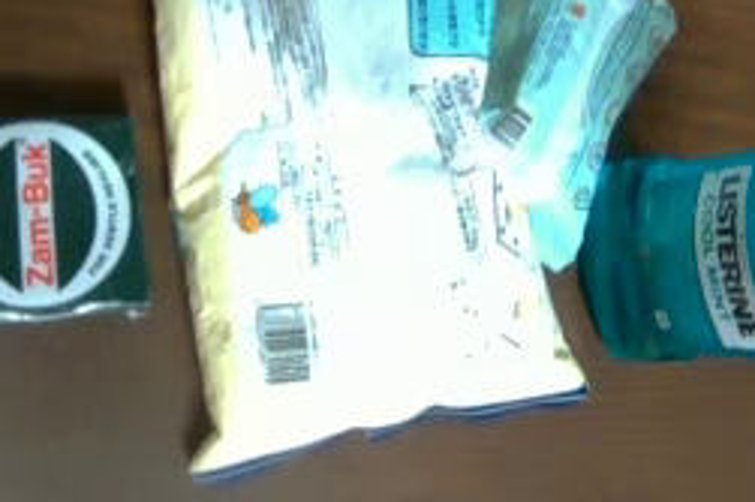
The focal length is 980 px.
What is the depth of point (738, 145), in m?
0.42
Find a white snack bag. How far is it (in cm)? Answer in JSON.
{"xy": [356, 251], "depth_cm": 30.6}
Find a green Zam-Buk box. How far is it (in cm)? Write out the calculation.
Position in the image: (37, 175)
Edge pixels: (35, 121), (42, 319)
Size in the image = sqrt((42 - 35)**2 + (319 - 121)**2) = 198 px
Physical size ~ 5.9 cm
Distance from the camera = focal length * physical size / size in the image = 980 * 5.9 / 198 = 29.2 cm
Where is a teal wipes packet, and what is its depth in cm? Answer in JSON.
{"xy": [585, 28], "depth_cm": 36.0}
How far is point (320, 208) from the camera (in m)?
0.31
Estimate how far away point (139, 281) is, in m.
0.30
